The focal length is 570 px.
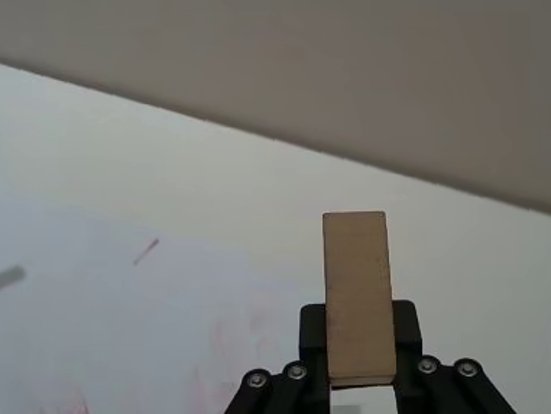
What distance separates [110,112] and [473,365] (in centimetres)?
36.2

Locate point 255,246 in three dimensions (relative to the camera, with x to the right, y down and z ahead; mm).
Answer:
(-12, 24, 358)

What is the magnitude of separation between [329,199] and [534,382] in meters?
0.169

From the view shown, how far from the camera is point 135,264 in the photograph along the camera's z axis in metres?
0.349

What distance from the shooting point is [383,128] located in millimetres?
394

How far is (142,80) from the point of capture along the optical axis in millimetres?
459

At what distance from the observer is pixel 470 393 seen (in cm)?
14.1

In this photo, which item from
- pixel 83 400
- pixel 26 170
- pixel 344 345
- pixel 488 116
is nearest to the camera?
pixel 344 345

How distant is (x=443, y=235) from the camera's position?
14.36 inches

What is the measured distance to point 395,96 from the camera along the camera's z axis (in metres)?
0.374

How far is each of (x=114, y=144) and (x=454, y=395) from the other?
0.332 metres

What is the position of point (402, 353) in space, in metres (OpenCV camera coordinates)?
(0.036, 0.041, 0.159)

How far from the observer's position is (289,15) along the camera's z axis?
368mm

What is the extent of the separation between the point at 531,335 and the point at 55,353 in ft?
0.852

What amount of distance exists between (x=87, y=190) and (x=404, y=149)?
216 millimetres

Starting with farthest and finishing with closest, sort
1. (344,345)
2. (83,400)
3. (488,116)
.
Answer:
(488,116)
(83,400)
(344,345)

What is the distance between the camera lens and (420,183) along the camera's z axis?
0.398 metres

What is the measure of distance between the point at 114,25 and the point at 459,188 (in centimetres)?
28.3

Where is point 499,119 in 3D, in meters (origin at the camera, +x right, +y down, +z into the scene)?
(0.145, -0.057, 0.352)

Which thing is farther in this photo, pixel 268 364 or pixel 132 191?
pixel 132 191

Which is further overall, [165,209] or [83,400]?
[165,209]

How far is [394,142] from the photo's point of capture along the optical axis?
39.9cm
